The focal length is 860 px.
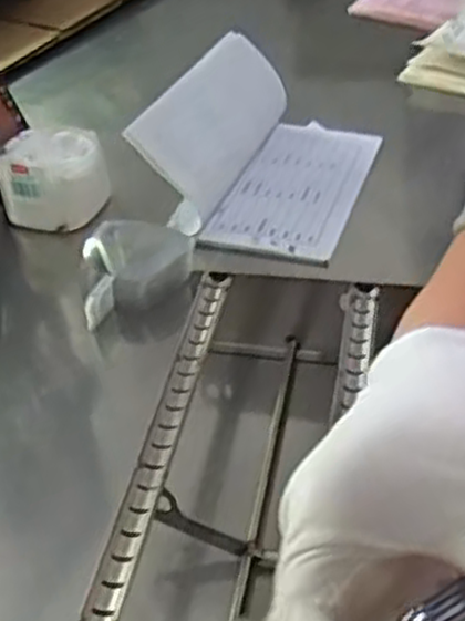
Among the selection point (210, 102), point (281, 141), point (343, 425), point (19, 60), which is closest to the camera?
point (343, 425)

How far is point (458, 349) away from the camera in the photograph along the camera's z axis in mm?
287

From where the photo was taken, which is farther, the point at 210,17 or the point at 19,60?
the point at 210,17

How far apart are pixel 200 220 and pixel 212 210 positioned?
0.038 feet

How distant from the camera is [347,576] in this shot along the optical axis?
0.24 m

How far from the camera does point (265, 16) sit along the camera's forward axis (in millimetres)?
1053

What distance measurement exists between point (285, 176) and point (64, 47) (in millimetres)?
381

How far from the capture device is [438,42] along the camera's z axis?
2.799 ft

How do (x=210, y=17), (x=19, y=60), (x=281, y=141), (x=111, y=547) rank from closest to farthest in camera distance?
(x=111, y=547) → (x=281, y=141) → (x=19, y=60) → (x=210, y=17)

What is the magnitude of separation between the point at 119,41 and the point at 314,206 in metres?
0.43

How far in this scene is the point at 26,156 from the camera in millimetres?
662

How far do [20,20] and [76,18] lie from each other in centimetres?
6.4

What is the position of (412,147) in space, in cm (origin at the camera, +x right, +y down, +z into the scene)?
(32.8, -29.7, 155.7)

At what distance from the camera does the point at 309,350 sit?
1.768 ft

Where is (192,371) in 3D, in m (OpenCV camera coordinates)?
(-0.021, 0.032, 0.460)

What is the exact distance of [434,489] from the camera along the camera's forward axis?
9.65 inches

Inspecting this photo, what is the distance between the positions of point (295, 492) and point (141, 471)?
157mm

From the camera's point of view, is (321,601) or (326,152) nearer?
(321,601)

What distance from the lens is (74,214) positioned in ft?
2.15

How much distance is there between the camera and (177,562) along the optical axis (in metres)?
0.45

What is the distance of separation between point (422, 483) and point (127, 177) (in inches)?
23.27

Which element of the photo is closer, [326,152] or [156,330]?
[156,330]

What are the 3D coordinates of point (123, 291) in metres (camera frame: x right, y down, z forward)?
(-0.073, -0.013, 0.581)
